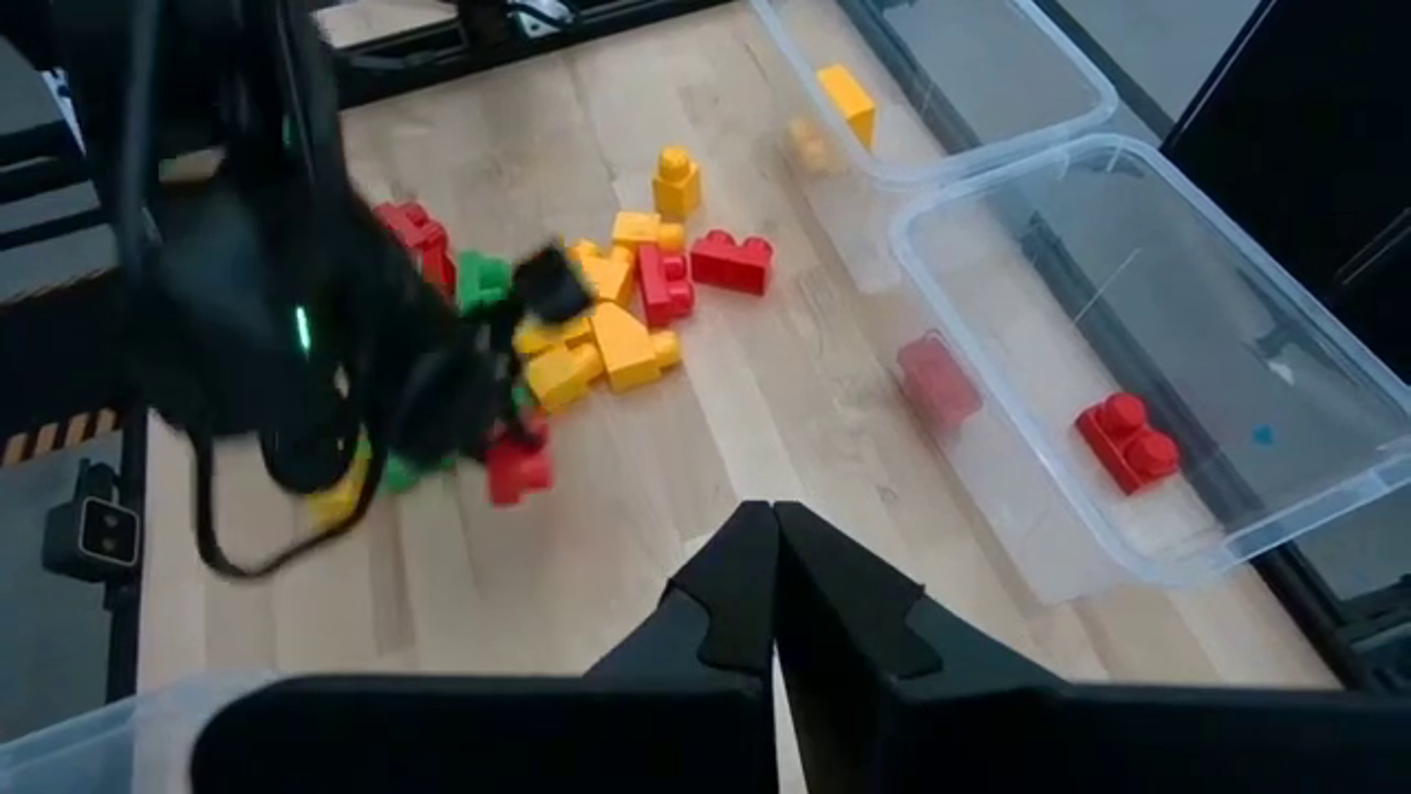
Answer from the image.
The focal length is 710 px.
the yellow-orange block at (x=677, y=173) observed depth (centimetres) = 60
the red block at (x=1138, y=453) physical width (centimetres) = 4
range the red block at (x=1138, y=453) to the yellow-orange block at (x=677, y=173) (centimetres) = 41
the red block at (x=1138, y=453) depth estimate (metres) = 0.47
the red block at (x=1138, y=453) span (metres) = 0.06
